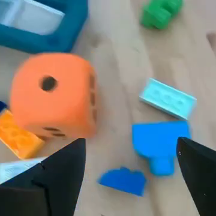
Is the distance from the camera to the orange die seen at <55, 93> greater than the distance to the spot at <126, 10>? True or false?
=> False
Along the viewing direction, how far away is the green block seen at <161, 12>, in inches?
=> Estimated at 11.0 inches.
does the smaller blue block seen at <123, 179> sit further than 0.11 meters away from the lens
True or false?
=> True
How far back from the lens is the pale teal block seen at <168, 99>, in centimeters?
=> 24.8 centimeters.
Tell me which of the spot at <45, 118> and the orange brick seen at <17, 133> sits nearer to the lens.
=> The spot at <45, 118> is closer.
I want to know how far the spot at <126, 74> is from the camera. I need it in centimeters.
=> Roughly 28.0 centimeters from the viewpoint.
